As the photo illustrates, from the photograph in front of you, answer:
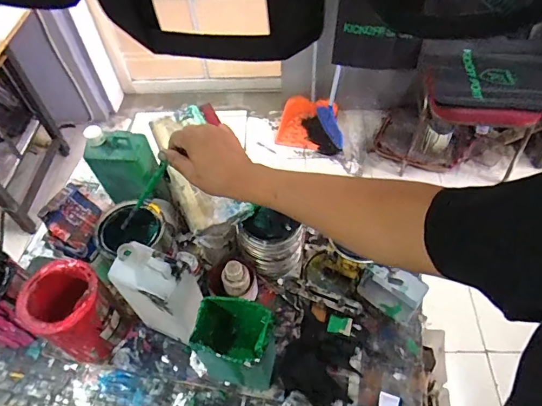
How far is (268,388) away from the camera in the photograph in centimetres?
62.5

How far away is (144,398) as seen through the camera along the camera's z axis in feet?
2.117

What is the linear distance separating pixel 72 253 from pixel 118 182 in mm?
138

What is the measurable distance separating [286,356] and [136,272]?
0.895ft

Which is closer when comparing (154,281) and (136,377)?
(154,281)

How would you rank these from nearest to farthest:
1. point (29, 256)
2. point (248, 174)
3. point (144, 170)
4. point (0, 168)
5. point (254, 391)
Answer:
point (248, 174) < point (254, 391) < point (144, 170) < point (29, 256) < point (0, 168)

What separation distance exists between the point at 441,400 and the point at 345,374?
0.220 metres

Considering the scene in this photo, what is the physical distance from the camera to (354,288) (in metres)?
0.721

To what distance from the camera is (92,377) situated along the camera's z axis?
2.196 feet

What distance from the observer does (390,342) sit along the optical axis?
673mm

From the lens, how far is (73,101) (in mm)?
2177

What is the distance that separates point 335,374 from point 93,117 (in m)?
2.072

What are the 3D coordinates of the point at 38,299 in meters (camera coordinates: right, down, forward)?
(-0.350, 0.146, 0.624)

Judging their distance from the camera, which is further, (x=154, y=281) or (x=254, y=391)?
(x=254, y=391)

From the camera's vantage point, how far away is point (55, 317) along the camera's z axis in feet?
2.074

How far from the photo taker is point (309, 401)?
2.078ft

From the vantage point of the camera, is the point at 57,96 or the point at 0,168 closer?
the point at 0,168

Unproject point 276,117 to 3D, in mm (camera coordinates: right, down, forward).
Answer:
(31, -450, 2188)

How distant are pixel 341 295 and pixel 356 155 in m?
1.311

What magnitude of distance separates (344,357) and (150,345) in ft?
1.034

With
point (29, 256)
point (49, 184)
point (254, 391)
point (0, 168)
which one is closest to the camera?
point (254, 391)

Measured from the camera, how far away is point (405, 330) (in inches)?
26.81

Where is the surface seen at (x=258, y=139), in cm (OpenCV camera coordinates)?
(-6.6, -32.2, 211.1)
